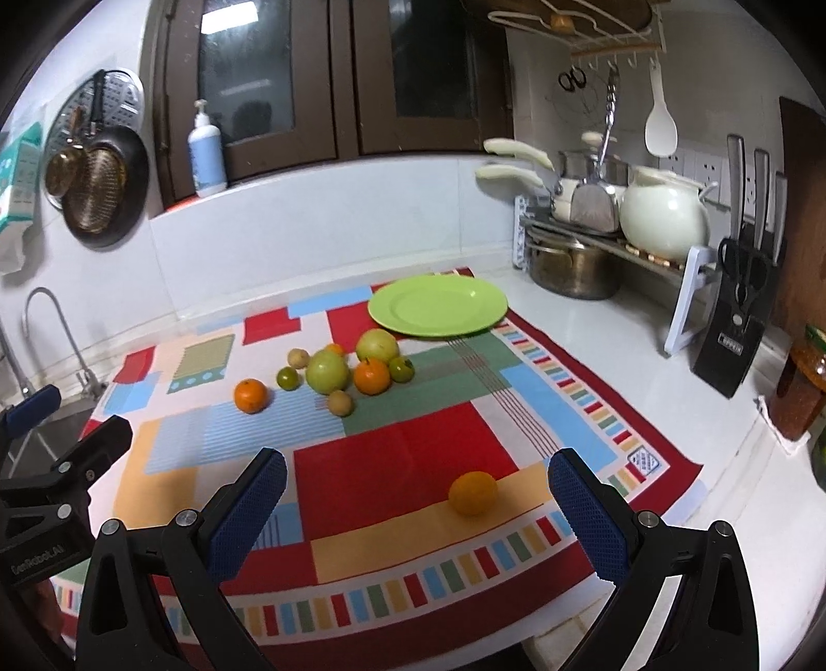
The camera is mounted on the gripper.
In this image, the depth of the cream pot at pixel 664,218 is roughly 12.0 inches.
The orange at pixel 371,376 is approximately 1.6 inches in width.
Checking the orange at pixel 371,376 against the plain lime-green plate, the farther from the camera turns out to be the plain lime-green plate.
